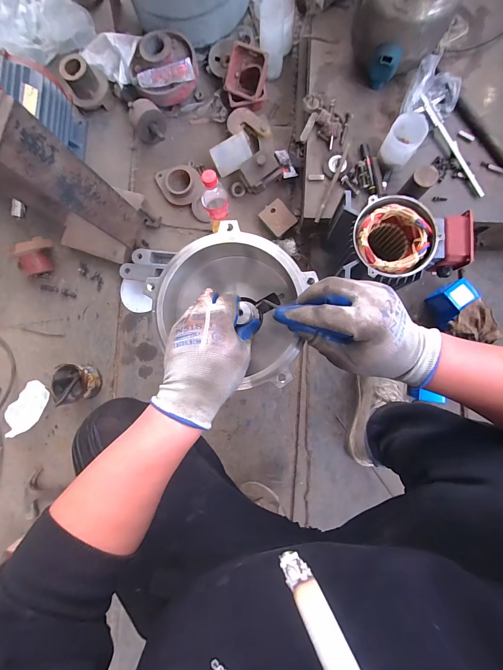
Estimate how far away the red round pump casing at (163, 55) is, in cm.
80.4
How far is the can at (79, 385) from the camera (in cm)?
80.8
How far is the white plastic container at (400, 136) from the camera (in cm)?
67.7
